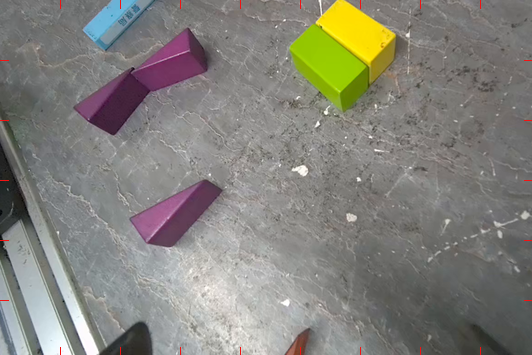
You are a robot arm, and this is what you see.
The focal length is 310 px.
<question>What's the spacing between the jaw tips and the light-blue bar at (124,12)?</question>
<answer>The gap is 35.7 centimetres.</answer>
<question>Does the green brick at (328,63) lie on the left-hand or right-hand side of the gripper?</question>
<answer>Going by the photo, right.</answer>
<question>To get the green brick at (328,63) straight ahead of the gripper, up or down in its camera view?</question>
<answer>Move up in the image.</answer>
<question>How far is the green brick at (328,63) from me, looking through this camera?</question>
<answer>23.4 centimetres.</answer>
